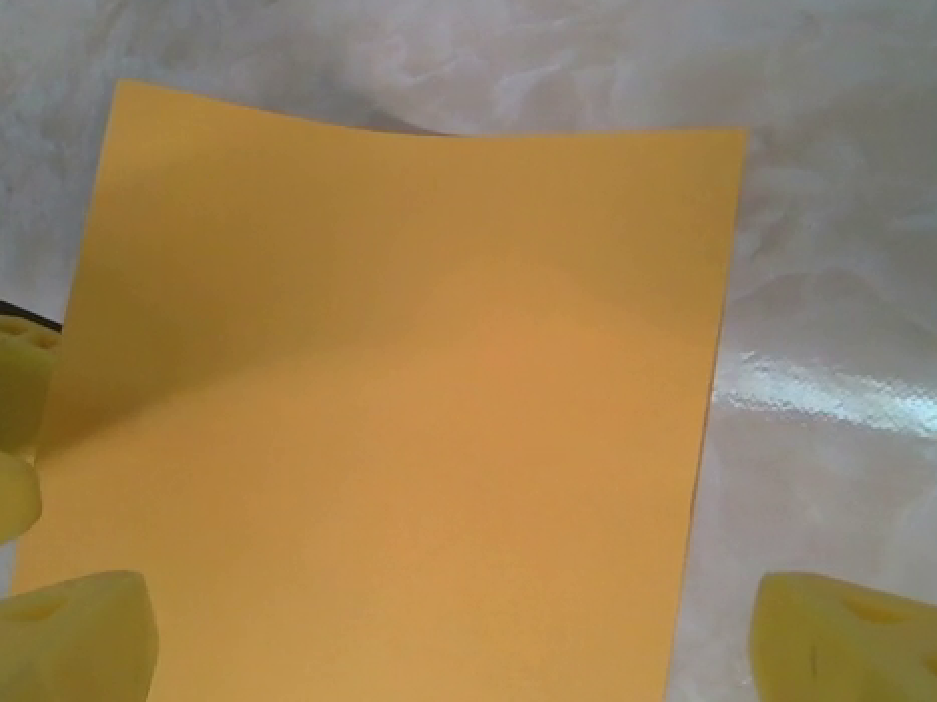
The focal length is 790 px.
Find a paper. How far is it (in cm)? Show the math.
Pixel: (380, 402)
Edge pixels: (52, 386), (695, 481)
Apparent size = sqrt((695 - 52)^2 + (481 - 386)^2) = 650 px
True size: about 16.3 cm
Depth = focal length * true size / apparent size = 790 * 16.3 / 650 = 19.8 cm
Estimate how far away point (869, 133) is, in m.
0.158
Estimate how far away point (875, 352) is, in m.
0.154
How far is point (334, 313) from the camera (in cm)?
21.7
